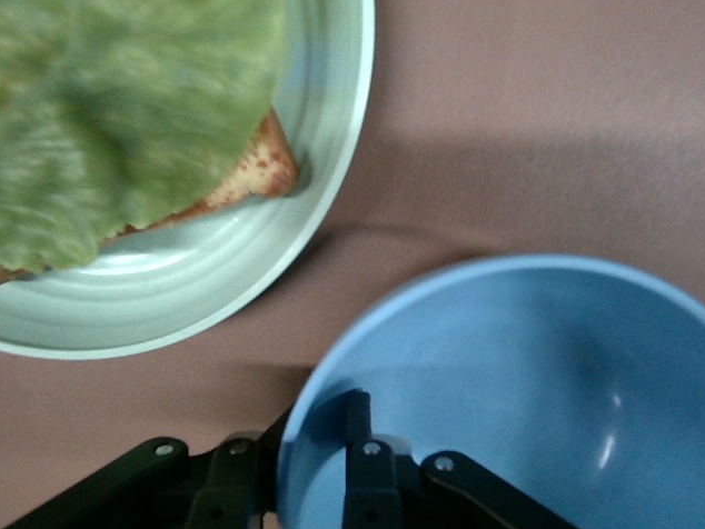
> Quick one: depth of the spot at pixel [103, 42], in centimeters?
The camera is 11.4 centimeters from the spot at pixel [103, 42].
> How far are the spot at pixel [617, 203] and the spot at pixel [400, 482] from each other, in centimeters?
About 11.8 centimeters apart.
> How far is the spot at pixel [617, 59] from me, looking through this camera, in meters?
Roughly 0.137 meters from the viewpoint.
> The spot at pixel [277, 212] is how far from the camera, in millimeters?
Roughly 144 millimeters.
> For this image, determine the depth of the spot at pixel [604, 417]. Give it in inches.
That's 6.1 inches.
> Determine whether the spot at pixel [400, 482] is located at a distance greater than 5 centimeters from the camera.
Yes
